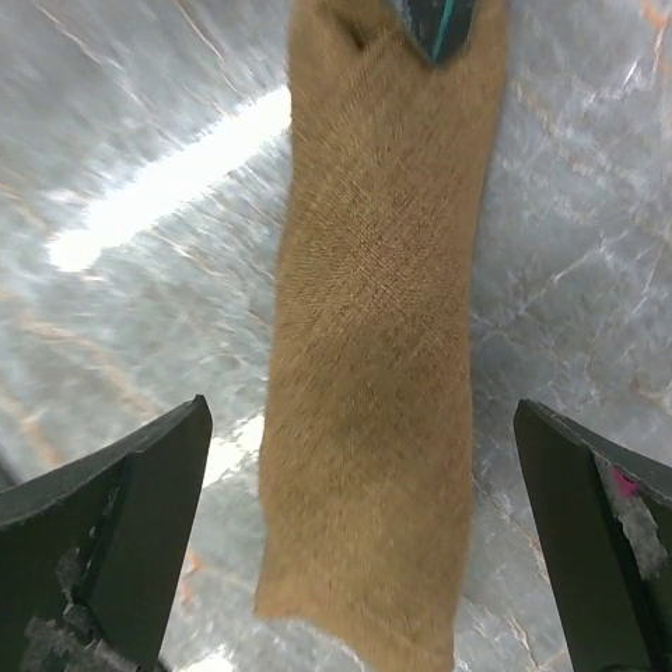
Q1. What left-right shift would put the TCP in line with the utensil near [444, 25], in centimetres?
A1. right 2.5 centimetres

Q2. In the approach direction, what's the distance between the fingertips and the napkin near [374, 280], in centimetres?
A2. 4.8 centimetres

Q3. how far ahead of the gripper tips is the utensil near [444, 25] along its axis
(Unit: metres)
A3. 0.091 metres

